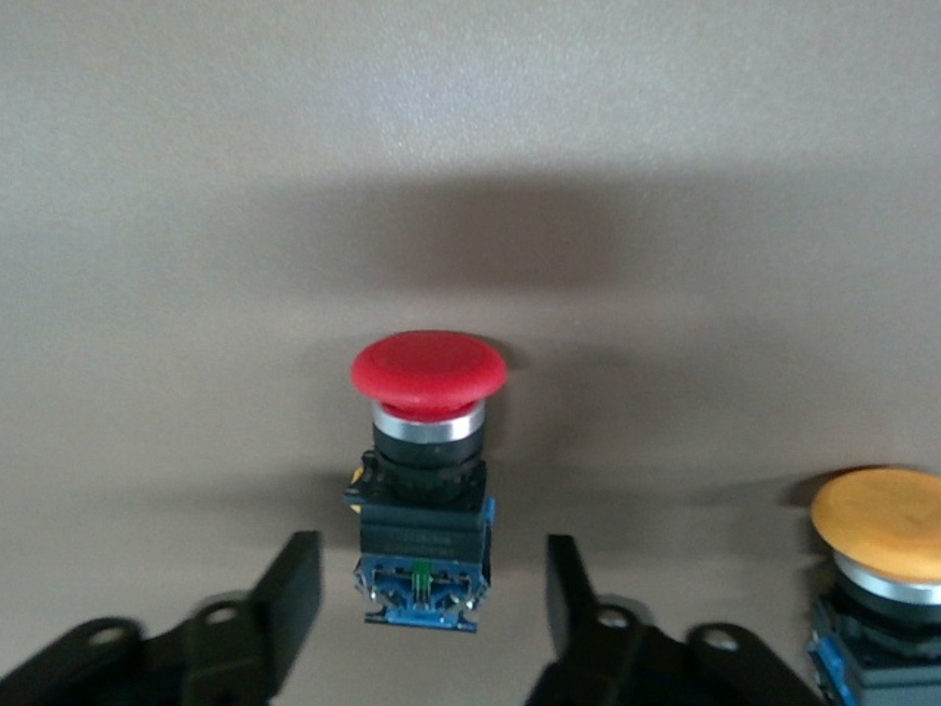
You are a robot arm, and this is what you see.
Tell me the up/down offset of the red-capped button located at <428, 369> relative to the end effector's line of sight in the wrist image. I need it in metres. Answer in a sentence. In end-effector coordinates, the vertical delta from the gripper's pointing axis to the red-capped button located at <428, 369> is 0.058 metres up.
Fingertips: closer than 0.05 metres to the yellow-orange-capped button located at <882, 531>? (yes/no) No.
